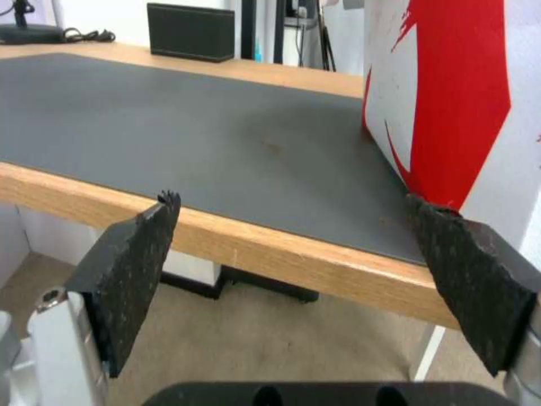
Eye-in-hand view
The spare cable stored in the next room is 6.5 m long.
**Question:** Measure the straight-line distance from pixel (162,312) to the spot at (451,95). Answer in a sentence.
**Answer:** My estimate is 116.8 centimetres.

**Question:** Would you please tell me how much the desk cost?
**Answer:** Sorry, the photo can't tell me that.

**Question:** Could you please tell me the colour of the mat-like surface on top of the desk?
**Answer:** Dark grey

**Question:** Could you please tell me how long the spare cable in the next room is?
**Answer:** 6.5 m

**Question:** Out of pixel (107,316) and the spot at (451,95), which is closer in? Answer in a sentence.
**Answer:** Pixel (107,316) sits closer.

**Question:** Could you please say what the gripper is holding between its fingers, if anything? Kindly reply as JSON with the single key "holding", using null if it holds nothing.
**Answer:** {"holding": null}

